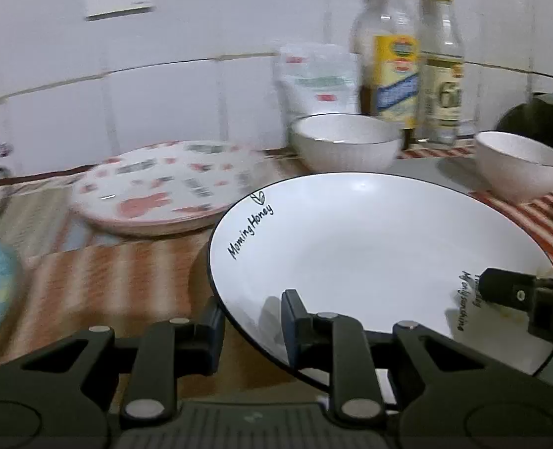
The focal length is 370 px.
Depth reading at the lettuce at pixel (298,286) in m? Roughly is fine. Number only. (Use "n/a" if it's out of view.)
n/a
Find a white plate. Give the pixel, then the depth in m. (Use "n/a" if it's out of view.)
(371,250), 0.23 meters
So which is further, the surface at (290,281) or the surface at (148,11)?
surface at (148,11)
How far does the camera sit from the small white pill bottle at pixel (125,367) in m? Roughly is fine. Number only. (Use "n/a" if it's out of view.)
n/a
